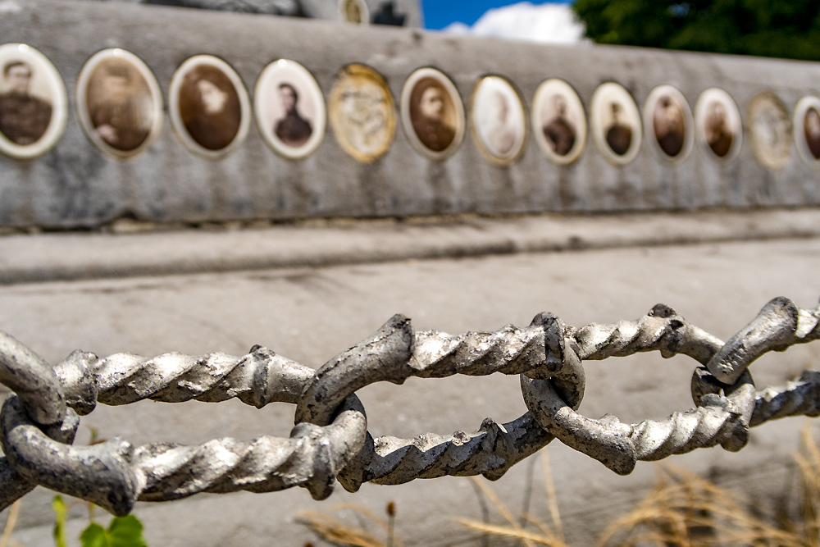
depth reading for the spot at column 208, row 385:
34.9 cm
distance from the spot at column 208, row 385 to the white oval frame at column 84, row 101:
41.4 cm
the white oval frame at column 84, row 101 depth (from camera):
68.0 cm
the spot at column 722, row 230–the spot at column 304, row 179 distance:
44.1 cm
the spot at column 304, row 179 distance to camera:
74.9 cm
